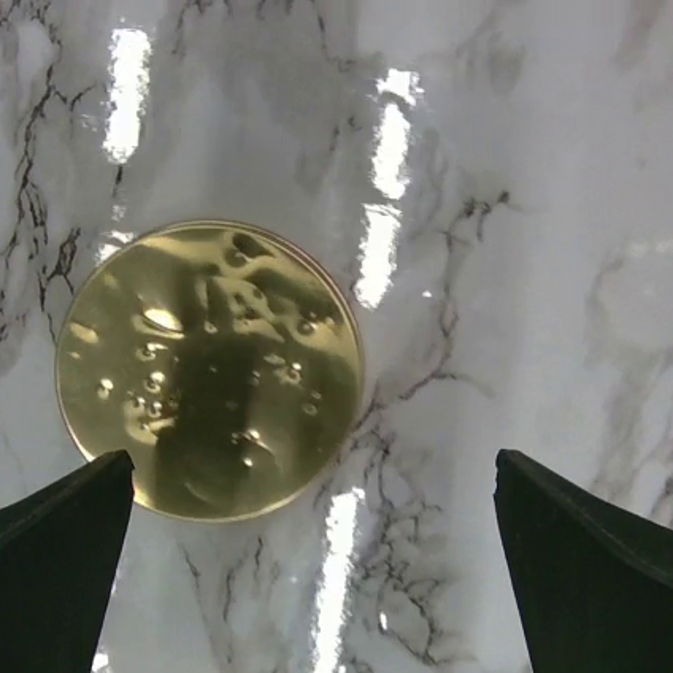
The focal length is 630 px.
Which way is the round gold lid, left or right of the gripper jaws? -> left
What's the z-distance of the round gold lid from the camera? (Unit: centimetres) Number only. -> 16.8
